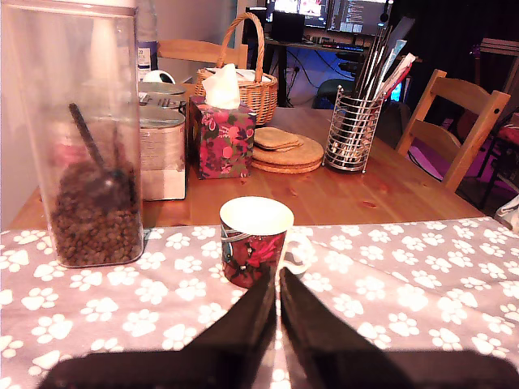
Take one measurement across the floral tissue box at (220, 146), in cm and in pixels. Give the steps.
Physical size ≈ 12.4 cm
Endpoints: (219, 178), (222, 109)
Size in the image = √((222 - 219)² + (178 - 109)²) = 69 px
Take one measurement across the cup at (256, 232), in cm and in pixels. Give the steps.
Physical size ≈ 9.0 cm
Endpoints: (222, 254), (290, 211)
Size in the image = √((290 - 222)² + (254 - 211)²) = 80 px
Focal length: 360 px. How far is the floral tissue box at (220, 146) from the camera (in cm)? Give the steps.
Depth = focal length · physical size / size in the image = 360 · 12.4 / 69 = 64.7 cm
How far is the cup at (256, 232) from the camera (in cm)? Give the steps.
Depth = focal length · physical size / size in the image = 360 · 9.0 / 80 = 40.5 cm
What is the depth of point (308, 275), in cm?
43.6
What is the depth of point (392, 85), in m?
0.676
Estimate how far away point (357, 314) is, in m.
0.388
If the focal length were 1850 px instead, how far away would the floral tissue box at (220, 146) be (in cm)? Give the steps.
Depth = focal length · physical size / size in the image = 1850 · 12.4 / 69 = 332.5 cm
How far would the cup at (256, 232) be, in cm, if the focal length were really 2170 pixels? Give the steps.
Depth = focal length · physical size / size in the image = 2170 · 9.0 / 80 = 244.1 cm
